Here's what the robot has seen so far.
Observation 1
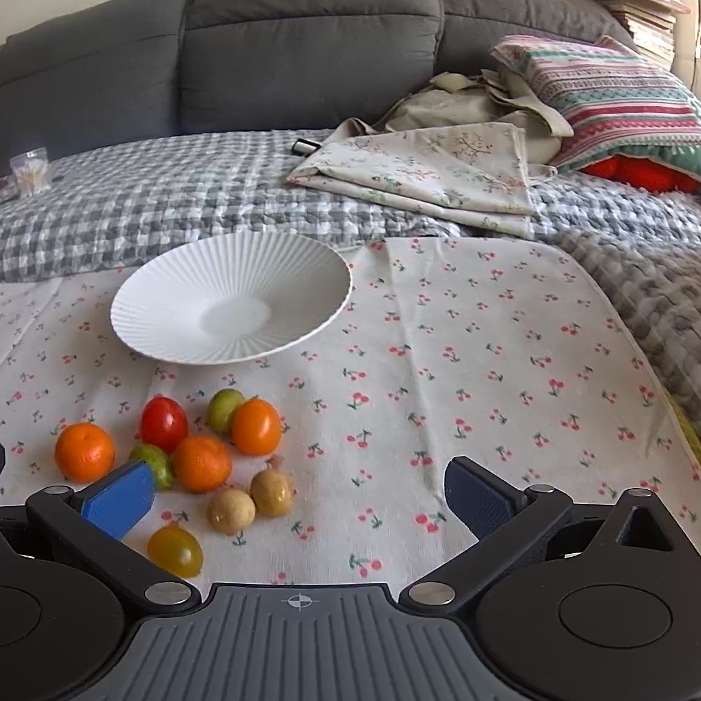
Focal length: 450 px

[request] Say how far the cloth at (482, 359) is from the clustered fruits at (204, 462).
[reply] 22.7 centimetres
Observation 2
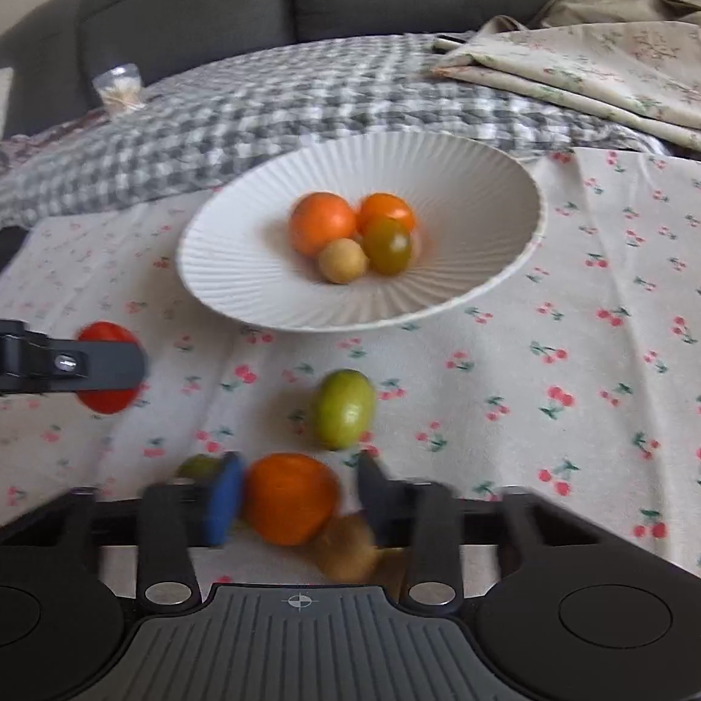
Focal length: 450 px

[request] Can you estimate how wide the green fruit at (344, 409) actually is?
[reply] 2.6 centimetres
